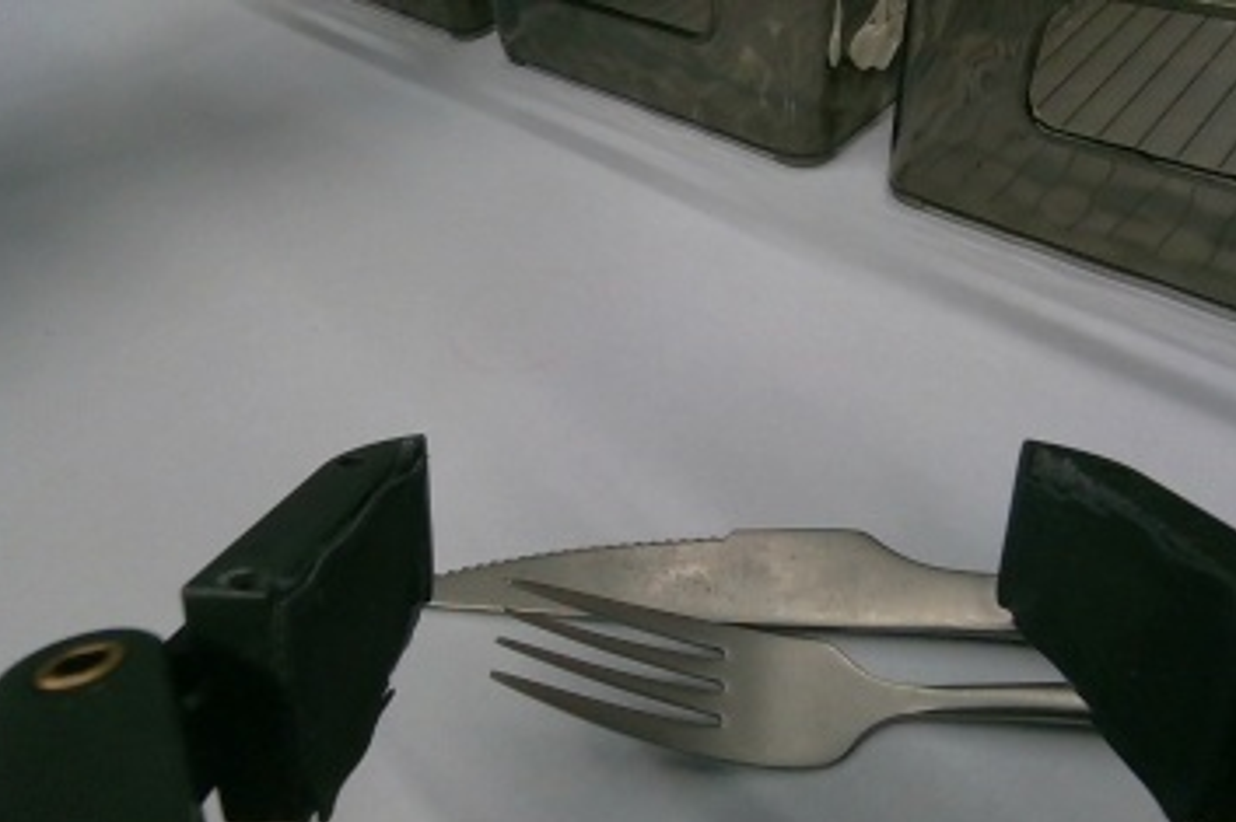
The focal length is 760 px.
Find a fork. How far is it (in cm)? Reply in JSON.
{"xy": [786, 704], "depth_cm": 12.8}
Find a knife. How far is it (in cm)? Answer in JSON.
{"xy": [782, 578], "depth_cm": 14.3}
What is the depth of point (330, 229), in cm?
24.0
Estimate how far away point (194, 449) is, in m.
0.188
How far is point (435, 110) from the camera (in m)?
0.280
